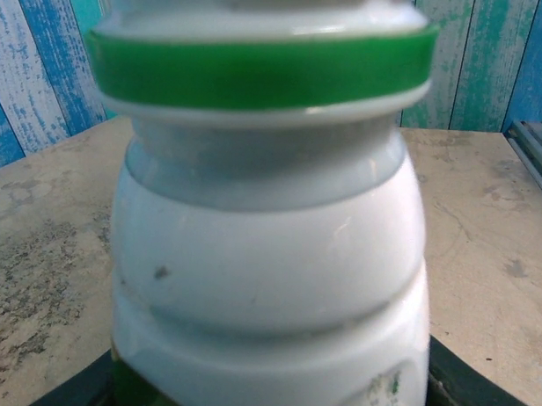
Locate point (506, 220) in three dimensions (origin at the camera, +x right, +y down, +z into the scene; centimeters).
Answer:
(22.4, 1.6, 32.1)

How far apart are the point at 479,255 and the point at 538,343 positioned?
0.278ft

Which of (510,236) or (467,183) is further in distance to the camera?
(467,183)

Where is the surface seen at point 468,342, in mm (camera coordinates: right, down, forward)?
(125, 88, 214)

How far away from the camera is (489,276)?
0.856 feet

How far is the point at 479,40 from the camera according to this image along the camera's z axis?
0.51m

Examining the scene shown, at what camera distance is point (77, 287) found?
0.28m

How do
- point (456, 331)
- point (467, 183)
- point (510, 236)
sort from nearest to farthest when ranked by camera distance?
point (456, 331), point (510, 236), point (467, 183)

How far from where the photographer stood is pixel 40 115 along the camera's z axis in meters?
0.57

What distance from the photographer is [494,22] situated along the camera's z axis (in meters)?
0.50

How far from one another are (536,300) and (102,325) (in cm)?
30.7

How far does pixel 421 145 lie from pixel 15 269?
50.1 cm

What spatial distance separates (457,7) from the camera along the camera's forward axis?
1.637 feet

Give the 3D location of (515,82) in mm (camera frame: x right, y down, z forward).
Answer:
(384, -190, 527)

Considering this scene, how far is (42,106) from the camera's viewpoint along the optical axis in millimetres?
574

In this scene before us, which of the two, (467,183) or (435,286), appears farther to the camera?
(467,183)

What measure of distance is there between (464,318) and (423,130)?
38.6cm

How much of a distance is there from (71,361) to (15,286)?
10.9cm

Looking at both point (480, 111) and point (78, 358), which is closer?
point (78, 358)

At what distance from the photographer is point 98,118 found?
0.69 m

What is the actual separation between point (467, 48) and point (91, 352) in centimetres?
61.8

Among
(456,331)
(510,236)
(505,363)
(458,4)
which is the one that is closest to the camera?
(505,363)

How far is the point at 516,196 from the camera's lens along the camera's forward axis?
14.05 inches
